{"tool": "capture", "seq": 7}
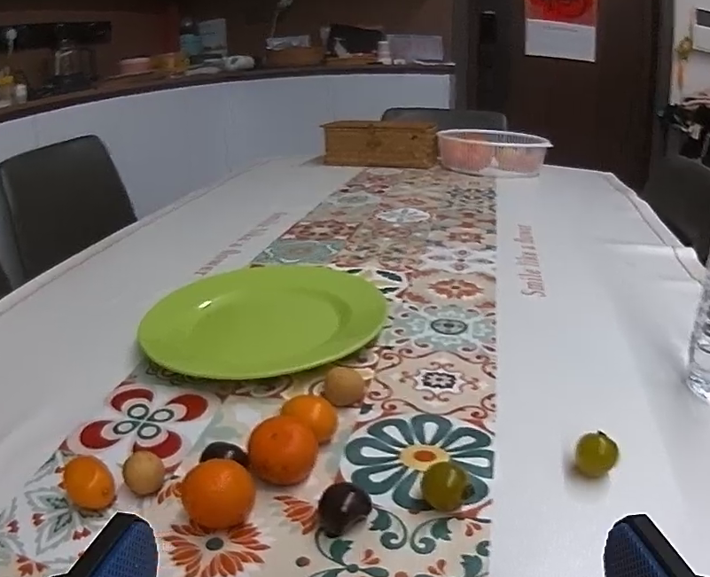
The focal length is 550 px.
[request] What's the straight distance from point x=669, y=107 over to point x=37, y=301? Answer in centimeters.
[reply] 239.6 centimetres
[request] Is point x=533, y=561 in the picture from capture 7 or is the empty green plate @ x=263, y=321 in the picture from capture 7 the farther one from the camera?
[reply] the empty green plate @ x=263, y=321 in the picture from capture 7
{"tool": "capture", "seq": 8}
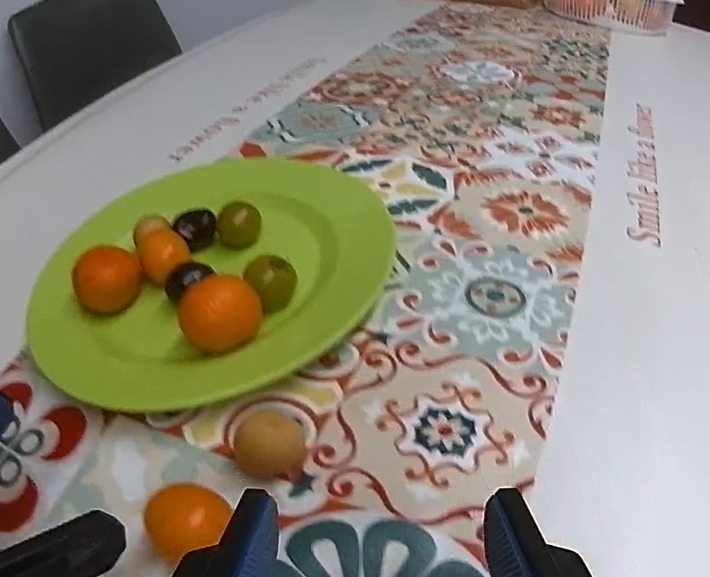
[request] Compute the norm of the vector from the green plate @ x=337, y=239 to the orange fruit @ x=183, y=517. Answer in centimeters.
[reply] 18.4 centimetres
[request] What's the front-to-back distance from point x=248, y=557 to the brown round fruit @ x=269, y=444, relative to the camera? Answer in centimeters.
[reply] 11.0 centimetres
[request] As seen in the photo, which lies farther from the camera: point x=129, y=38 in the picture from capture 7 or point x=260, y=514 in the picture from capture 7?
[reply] point x=129, y=38 in the picture from capture 7
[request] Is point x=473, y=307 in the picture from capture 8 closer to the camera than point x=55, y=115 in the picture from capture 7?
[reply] yes
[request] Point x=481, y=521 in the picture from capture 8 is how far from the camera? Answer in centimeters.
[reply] 19.2 centimetres
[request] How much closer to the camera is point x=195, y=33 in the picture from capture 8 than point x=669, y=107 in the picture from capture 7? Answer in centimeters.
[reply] 65.7 centimetres
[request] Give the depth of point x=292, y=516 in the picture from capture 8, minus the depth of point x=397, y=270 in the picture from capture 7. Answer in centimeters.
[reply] -41.6 centimetres
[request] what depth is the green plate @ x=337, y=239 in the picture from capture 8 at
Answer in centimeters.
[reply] 31.6 centimetres
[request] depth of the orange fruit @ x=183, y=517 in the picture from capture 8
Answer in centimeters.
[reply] 17.6 centimetres
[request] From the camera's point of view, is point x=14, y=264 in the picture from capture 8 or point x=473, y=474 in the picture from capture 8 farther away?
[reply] point x=14, y=264 in the picture from capture 8
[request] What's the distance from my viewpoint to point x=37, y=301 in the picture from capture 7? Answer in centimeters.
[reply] 58.6 centimetres
